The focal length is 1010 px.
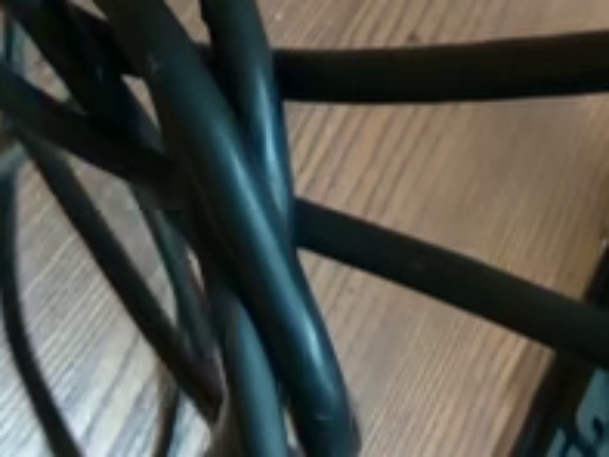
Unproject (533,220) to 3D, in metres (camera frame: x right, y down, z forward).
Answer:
(0.110, -0.004, 0.486)

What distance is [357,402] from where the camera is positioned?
411 mm

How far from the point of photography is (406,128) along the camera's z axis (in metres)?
0.429

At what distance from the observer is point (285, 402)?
3.39 inches

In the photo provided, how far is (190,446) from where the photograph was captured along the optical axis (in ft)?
1.174

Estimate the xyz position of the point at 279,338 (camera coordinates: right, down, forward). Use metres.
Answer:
(-0.002, 0.009, 0.083)

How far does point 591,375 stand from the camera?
1.537 feet

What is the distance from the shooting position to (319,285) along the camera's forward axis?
0.398 m

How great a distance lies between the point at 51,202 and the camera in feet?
1.053

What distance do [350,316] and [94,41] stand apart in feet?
1.048

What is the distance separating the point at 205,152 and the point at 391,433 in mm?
358

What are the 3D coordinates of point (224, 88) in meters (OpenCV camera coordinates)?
(-0.007, -0.012, 0.084)

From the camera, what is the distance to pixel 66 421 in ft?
1.074

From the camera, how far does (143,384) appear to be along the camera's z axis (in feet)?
1.136
